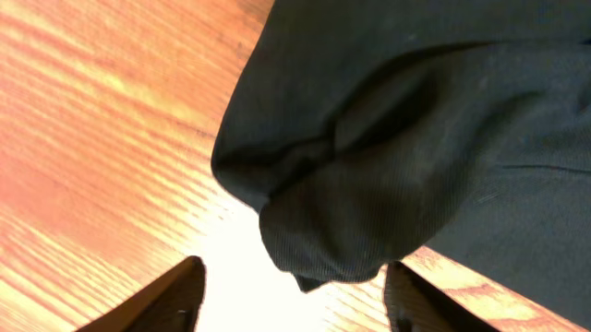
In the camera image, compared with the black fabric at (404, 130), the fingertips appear lower.
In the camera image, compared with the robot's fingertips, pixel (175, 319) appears lower.
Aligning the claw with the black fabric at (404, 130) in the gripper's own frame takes 44 mm to the right and 32 mm up.
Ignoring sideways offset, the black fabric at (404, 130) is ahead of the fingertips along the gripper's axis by 44 mm.
